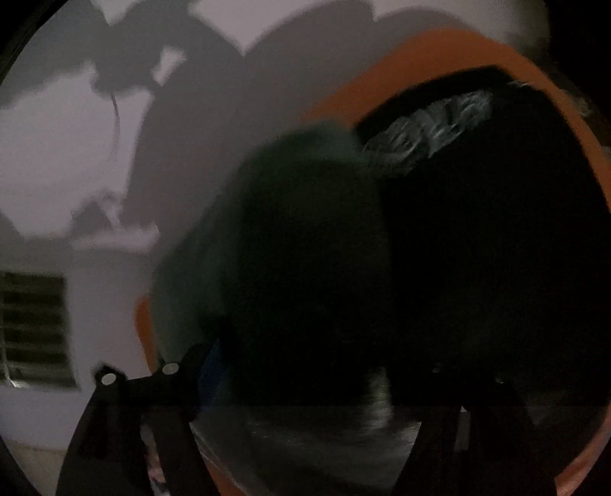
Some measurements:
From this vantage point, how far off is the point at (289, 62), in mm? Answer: Its depth is about 256 mm.
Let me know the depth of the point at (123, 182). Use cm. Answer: About 37.0 cm from the camera.
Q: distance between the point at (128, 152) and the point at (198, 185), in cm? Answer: Estimated: 18.9 cm.
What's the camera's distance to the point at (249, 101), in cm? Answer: About 31.3 cm.
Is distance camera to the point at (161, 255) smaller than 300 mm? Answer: No.
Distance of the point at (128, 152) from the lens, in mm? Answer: I'd estimate 310 mm.
